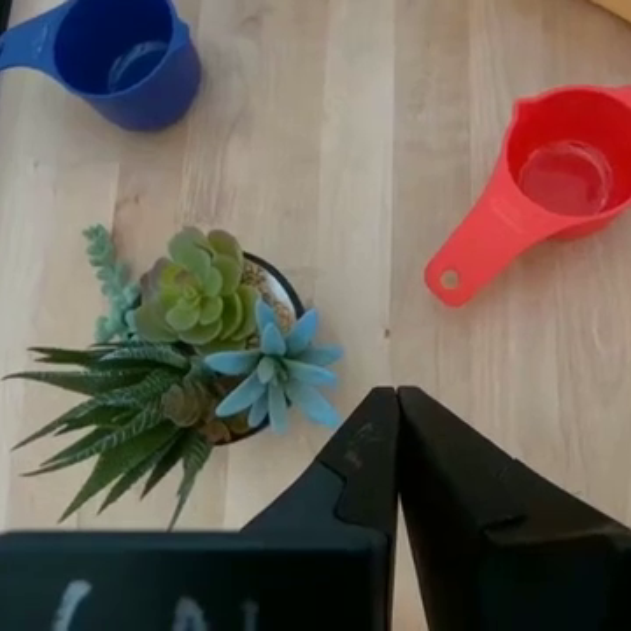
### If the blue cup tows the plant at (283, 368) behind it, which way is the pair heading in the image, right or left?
left

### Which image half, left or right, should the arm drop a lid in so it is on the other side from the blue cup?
right

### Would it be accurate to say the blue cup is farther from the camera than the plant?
yes

